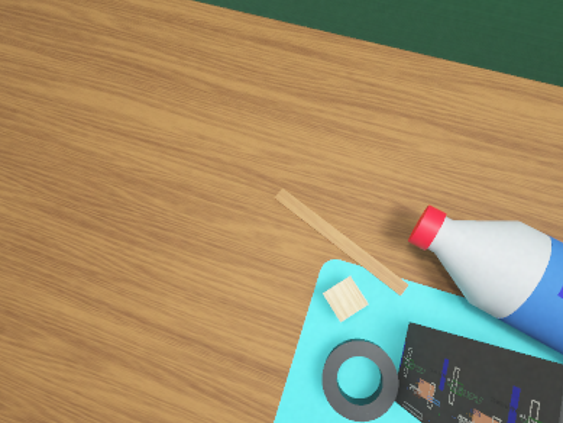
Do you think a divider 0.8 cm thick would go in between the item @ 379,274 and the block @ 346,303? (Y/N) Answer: Y
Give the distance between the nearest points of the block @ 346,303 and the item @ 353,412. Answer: approximately 1.5 cm
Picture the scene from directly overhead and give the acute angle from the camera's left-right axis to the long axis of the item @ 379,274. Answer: approximately 40°
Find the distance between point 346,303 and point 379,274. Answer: approximately 4.0 cm
